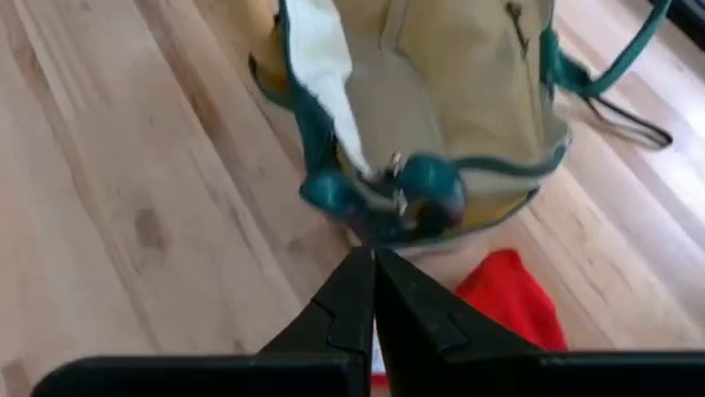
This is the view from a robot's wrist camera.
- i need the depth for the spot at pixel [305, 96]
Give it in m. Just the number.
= 0.18
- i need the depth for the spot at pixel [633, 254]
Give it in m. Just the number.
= 0.31
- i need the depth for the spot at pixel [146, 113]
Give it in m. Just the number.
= 0.32
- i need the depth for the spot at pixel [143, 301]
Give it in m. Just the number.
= 0.27
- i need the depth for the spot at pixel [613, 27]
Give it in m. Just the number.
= 0.38
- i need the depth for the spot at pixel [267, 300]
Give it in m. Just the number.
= 0.28
